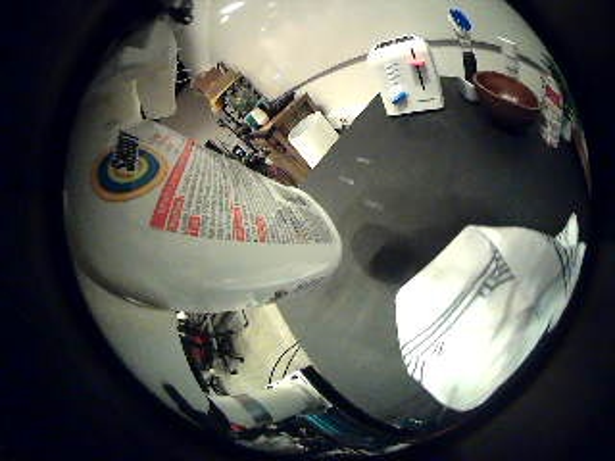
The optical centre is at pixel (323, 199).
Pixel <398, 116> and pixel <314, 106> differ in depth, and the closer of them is pixel <398, 116>.
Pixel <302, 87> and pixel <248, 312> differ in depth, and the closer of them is pixel <302, 87>.
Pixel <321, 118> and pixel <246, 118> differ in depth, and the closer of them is pixel <321, 118>.
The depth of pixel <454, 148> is 215 mm.
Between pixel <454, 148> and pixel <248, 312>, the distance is 2027 mm.
